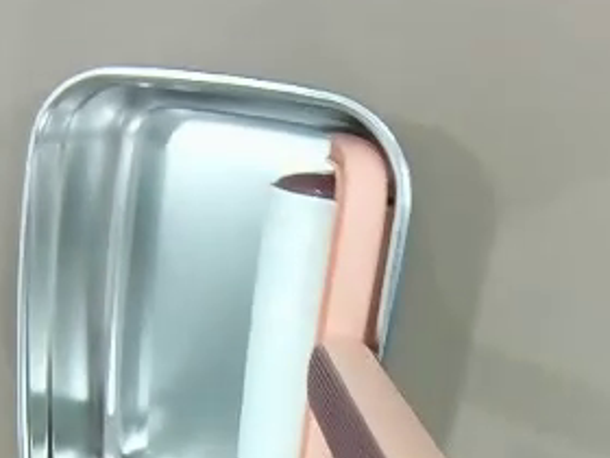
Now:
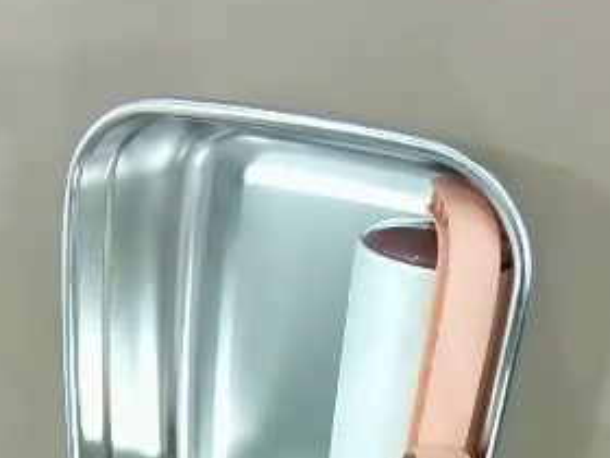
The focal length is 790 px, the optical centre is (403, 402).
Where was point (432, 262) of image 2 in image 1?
[332, 194]
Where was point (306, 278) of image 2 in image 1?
[221, 232]
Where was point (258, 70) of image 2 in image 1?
[183, 57]
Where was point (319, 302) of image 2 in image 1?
[232, 252]
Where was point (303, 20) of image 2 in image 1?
[223, 15]
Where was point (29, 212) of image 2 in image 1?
out of view
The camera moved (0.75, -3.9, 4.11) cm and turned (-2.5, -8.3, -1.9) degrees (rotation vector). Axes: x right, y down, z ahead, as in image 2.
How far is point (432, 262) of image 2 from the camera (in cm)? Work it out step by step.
Match in image 1: (332, 194)
Lens distortion: small
Corrected for the turn = (332, 194) rotated by (2.5, 8.3, 1.9) degrees = (454, 157)
Disparity in y = 157 - 262 = -105 px
Pixels from centre = 157 - 402 = -245 px
Depth = (focal length · move down - pixels from centre · move ahead) / disparity = (790 · (-3.9) - (-245) · 4.11) / (-105) = (-3081 - (-1006.95)) / (-105) = -2074.05 / (-105) = 19.8 cm
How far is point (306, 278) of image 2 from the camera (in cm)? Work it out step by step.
Match in image 1: (221, 232)
Lens distortion: too large to triangulate
Estimated depth ≈ 25.5 cm
